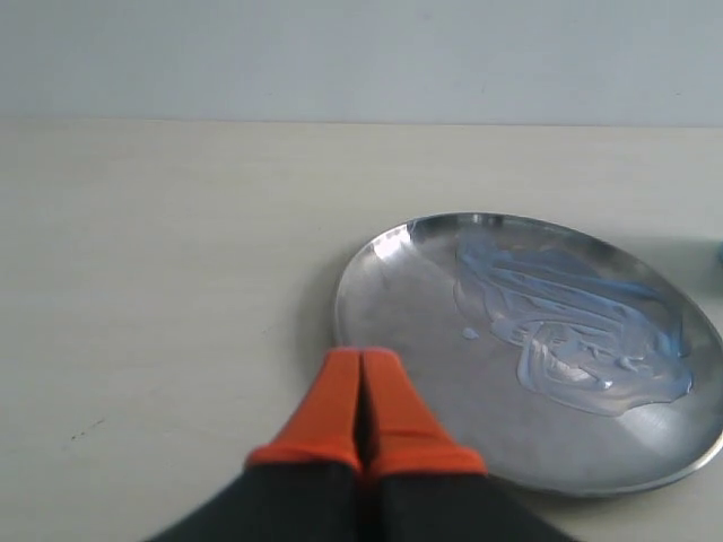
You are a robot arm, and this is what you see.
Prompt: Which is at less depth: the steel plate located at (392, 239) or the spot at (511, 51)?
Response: The steel plate located at (392, 239) sits closer.

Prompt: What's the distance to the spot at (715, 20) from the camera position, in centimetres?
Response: I'd say 64.1 centimetres.

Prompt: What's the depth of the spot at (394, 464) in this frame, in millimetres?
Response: The depth is 76 millimetres.

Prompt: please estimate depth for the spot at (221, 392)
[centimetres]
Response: The depth is 33.3 centimetres.

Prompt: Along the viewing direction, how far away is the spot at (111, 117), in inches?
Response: Somewhere near 25.5 inches.

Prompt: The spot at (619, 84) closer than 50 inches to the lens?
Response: yes

